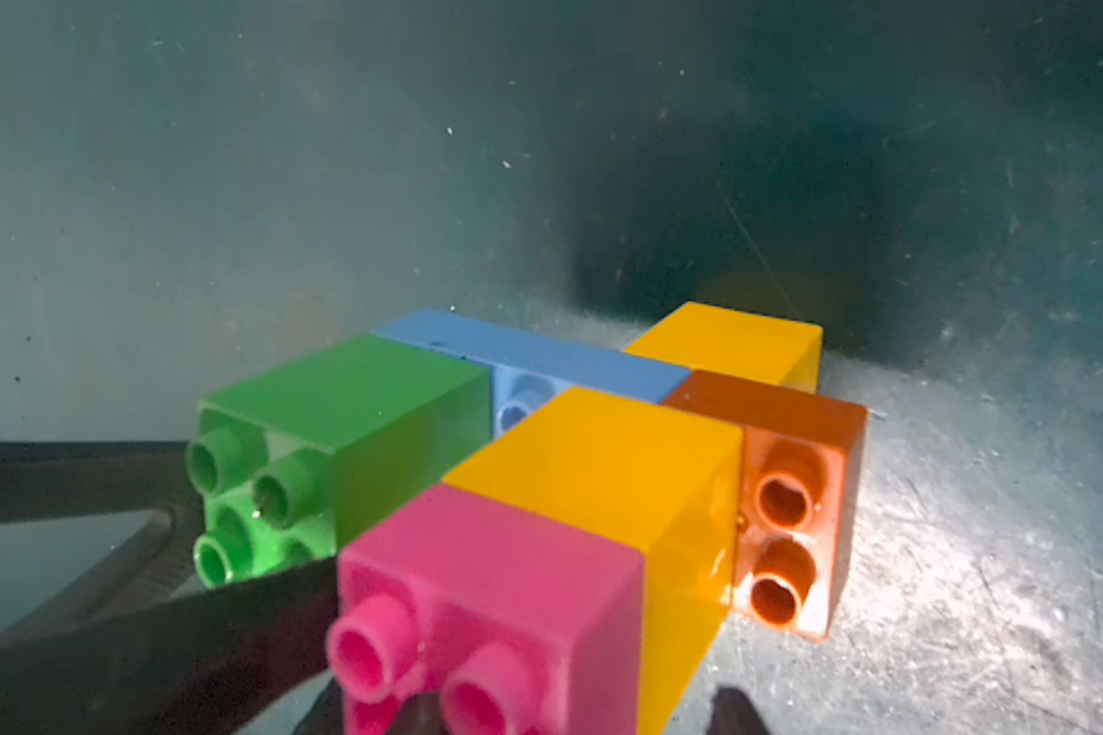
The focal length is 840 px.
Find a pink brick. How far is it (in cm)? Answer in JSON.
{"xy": [490, 616], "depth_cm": 8.5}
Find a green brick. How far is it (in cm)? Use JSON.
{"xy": [325, 440], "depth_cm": 12.6}
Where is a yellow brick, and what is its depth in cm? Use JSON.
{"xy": [705, 336], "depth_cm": 16.5}
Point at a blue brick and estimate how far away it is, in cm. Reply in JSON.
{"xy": [531, 362], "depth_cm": 15.3}
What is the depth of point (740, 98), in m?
0.181
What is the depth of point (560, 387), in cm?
14.5
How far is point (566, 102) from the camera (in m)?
0.200
